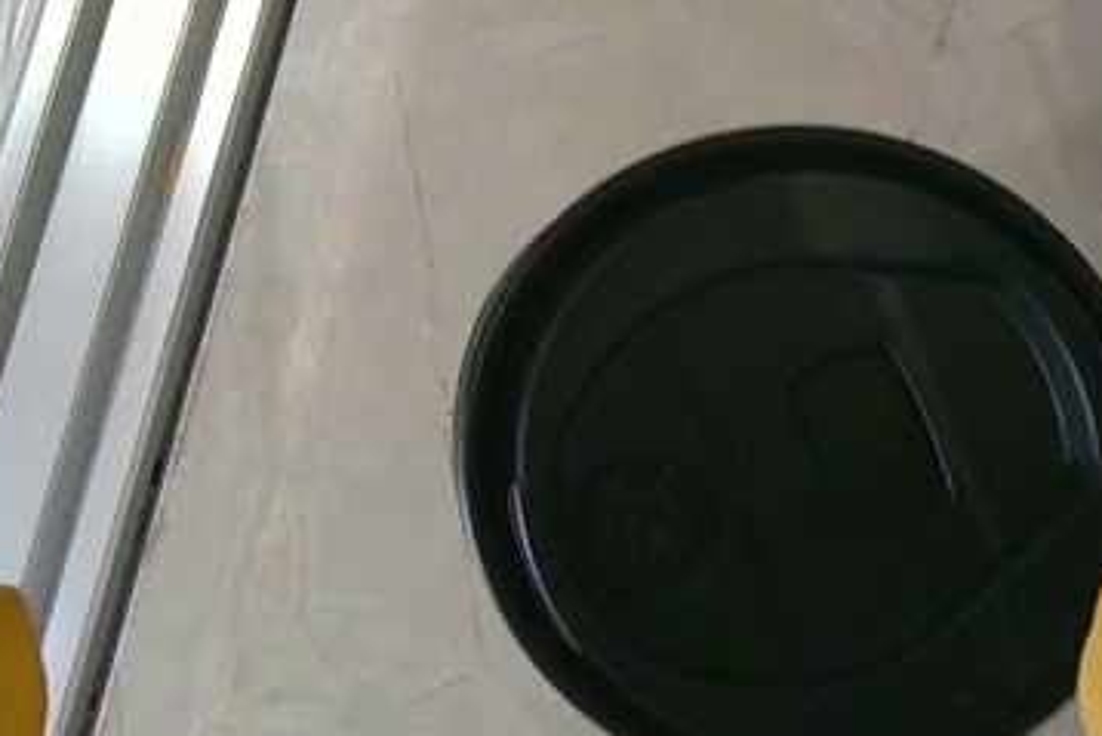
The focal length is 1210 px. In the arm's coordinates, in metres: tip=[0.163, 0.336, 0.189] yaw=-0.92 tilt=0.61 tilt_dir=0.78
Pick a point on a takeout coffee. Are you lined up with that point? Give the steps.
Takeout coffee: pixel (804, 454)
Spot straight below the gripper: (601, 550)
Gap right in the picture ≈ 0.025 m
Gap up in the picture ≈ 0.012 m
Picture right, in the arm's axes = (cos(yaw), sin(yaw)) = (cos(-0.92), sin(-0.92)) = (0.606, -0.796)
Picture up, in the arm's axes = (-sin(yaw), cos(yaw)) = (0.796, 0.606)
Move = gap right × picture right + gap up × picture up = 0.025 × (0.606, -0.796) + 0.012 × (0.796, 0.606) = (0.025, -0.013) m
New position = tip + move = (0.163, 0.336) + (0.025, -0.013) = (0.188, 0.323) m
Length of the move = √(0.025² + (-0.013)²) = 0.028 m
Lined up (within 0.02 m)? 0.028 ≥ 0.02, so no
